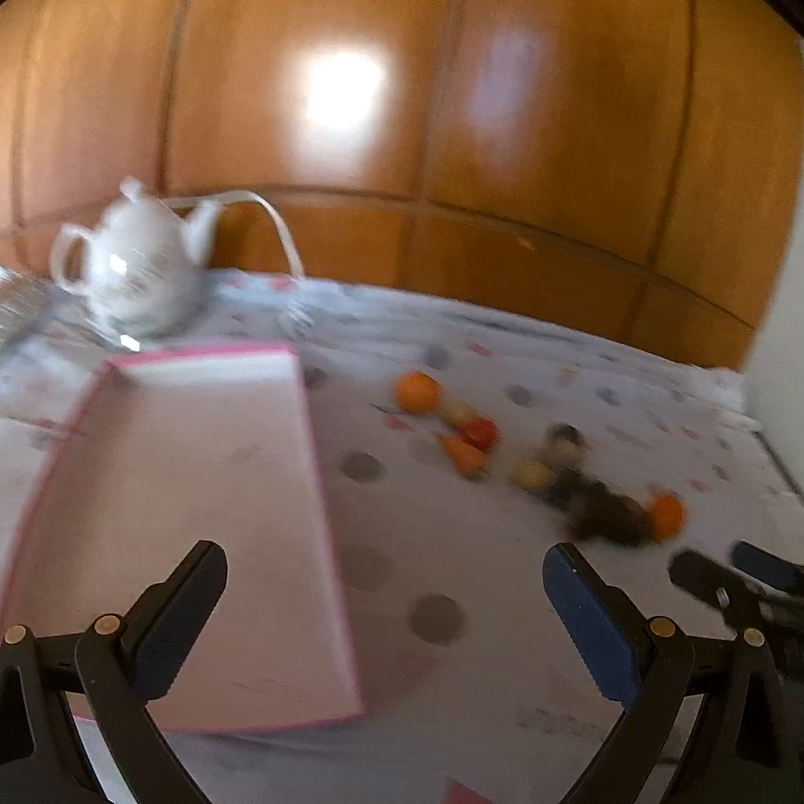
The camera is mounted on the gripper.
I'm trying to figure out if the pink-rimmed tray or the orange is closer to the camera. Which?

The pink-rimmed tray.

Before I pick it up, is the orange wider than 5 cm?

No.

What's the distance to the red fruit from the camera position?

29.5 cm.

Checking: how far is the white teapot from my camera right now?

32.0 cm.

